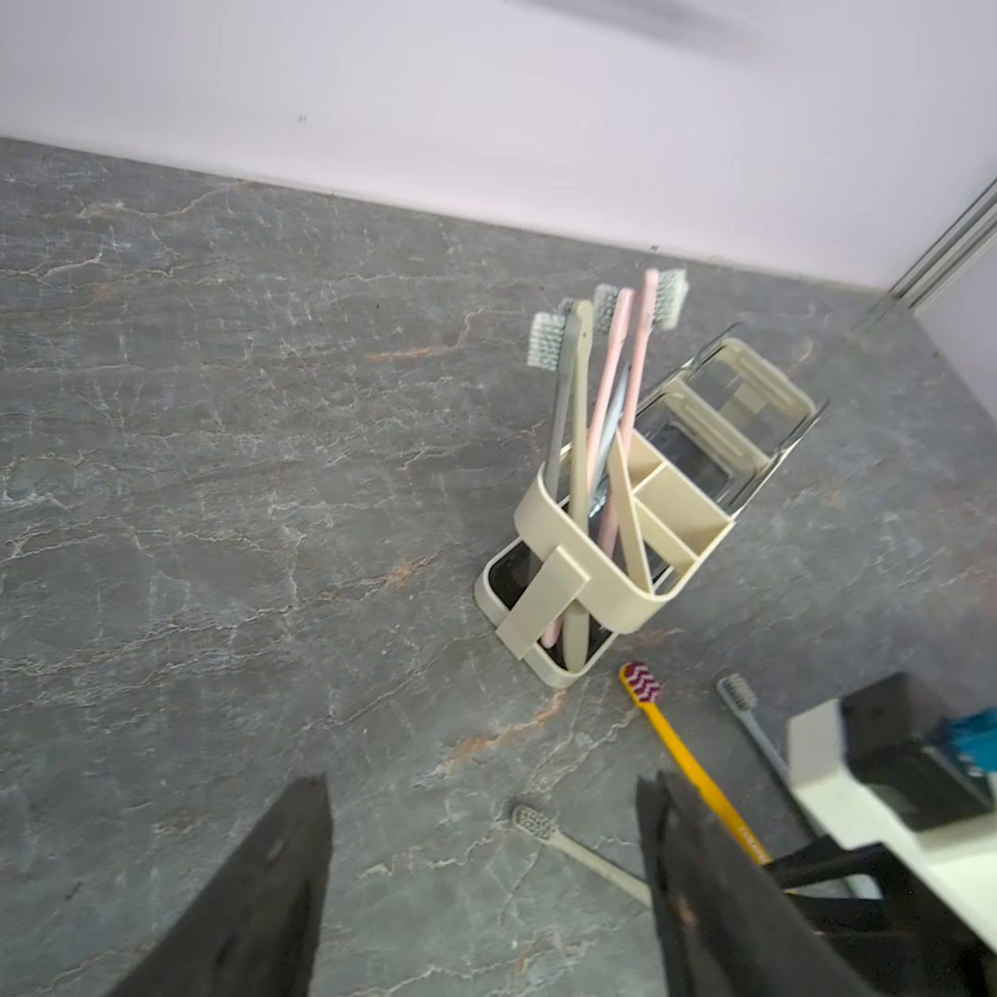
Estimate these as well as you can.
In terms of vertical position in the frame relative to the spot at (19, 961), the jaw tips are further up.
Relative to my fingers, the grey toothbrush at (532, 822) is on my right.
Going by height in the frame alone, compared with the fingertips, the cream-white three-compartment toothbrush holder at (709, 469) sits higher.
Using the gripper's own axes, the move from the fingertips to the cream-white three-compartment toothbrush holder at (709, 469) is 5.8 inches to the right, 2.4 inches down and 10.2 inches forward.
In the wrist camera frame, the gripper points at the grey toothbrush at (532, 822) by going down.
